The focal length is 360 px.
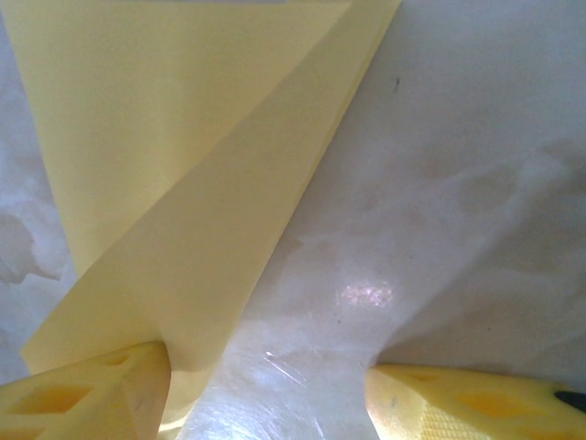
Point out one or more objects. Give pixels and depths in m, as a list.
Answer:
- paper (183, 165): 0.076 m

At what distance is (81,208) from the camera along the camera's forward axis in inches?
3.77

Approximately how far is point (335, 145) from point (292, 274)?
0.031m

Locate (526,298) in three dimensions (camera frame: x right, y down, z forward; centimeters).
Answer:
(4.1, 1.3, 6.2)

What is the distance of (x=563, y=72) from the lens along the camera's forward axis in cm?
4.8

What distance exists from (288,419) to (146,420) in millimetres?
38

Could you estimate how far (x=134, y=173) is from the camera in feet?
0.271

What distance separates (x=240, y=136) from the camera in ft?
0.223

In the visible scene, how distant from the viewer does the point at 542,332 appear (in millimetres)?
63

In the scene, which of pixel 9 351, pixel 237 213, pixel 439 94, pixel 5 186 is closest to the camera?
pixel 439 94

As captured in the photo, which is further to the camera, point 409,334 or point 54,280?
point 54,280

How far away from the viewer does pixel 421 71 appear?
0.180 feet

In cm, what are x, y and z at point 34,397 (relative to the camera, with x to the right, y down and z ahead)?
(-4.9, 3.3, 6.7)

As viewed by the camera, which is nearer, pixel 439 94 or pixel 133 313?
pixel 439 94

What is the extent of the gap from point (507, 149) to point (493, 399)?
0.143 feet

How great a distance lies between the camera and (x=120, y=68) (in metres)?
0.073

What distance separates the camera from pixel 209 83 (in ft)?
0.218

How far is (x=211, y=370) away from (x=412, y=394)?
2.36 inches
